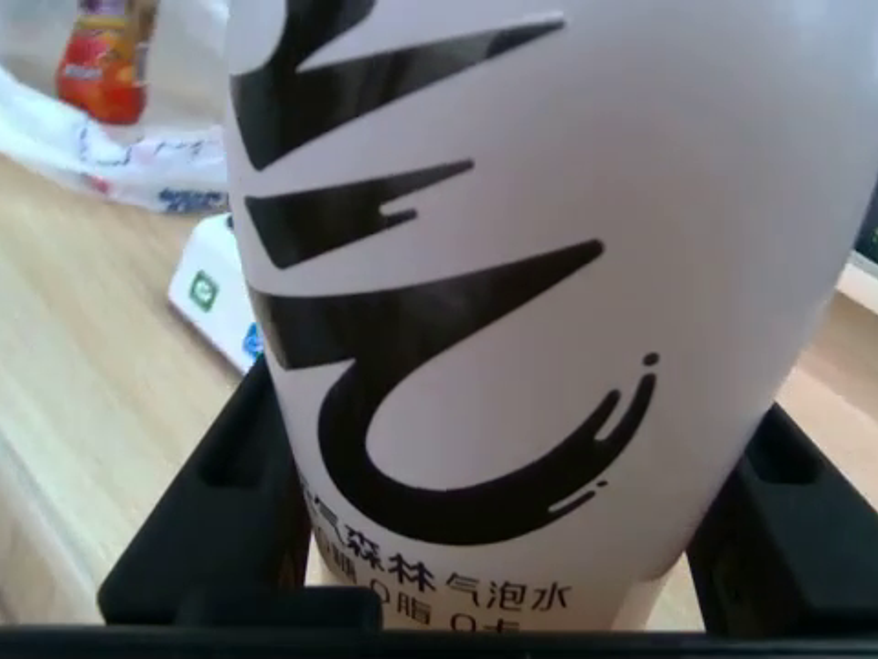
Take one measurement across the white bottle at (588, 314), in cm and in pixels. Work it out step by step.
Real size ~ 6.2 cm
Endpoints: (256, 314), (816, 314)
Size in the image = 816 - 256 = 560 px
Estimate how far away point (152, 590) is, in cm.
6.6
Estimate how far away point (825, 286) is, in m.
0.063
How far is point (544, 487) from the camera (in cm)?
6.7
